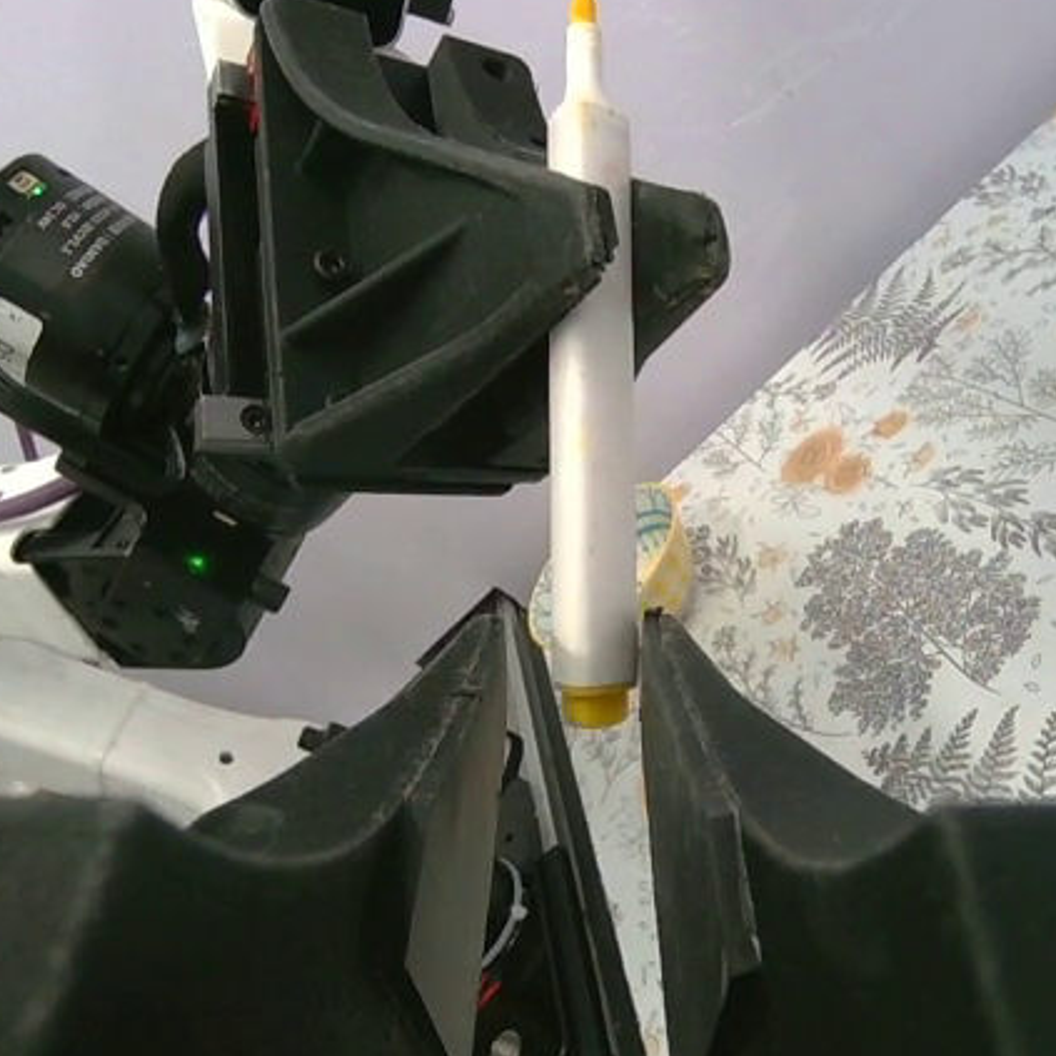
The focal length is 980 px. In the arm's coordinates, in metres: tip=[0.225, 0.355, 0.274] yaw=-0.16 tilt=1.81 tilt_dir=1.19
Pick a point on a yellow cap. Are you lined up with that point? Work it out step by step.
Yellow cap: at (595, 707)
Going straight down, the gripper lands at: (573, 638)
Error right in the image: about 0.001 m
Error up in the image: about -0.011 m
Image right, in the arm's axes = (cos(yaw), sin(yaw)) = (cos(-0.16), sin(-0.16)) = (0.987, -0.159)
Image up, in the arm's axes = (-sin(yaw), cos(yaw)) = (0.159, 0.987)
Move = error right * image right + error up * image up = 0.001 * (0.987, -0.159) + (-0.011) * (0.159, 0.987) = (-0.001, -0.011) m
Goal = tip + move = (0.225, 0.355) + (-0.001, -0.011) = (0.224, 0.344) m
Length of the move = sqrt((-0.001)^2 + (-0.011)^2) = 0.011 m
Lined up (within 0.02 m)? 0.011 < 0.02, so yes
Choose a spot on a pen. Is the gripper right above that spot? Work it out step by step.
Pen: at (590, 350)
Going straight down, the gripper lands at: (573, 638)
Error right in the image: about 0.029 m
Error up in the image: about 0.018 m
Image right, in the arm's axes = (cos(yaw), sin(yaw)) = (cos(-0.16), sin(-0.16)) = (0.987, -0.159)
Image up, in the arm's axes = (-sin(yaw), cos(yaw)) = (0.159, 0.987)
Move = error right * image right + error up * image up = 0.029 * (0.987, -0.159) + 0.018 * (0.159, 0.987) = (0.031, 0.013) m
Goal = tip + move = (0.225, 0.355) + (0.031, 0.013) = (0.256, 0.368) m
Length of the move = sqrt(0.031^2 + 0.013^2) = 0.034 m
Lined up (within 0.02 m)? 0.034 >= 0.02, so no
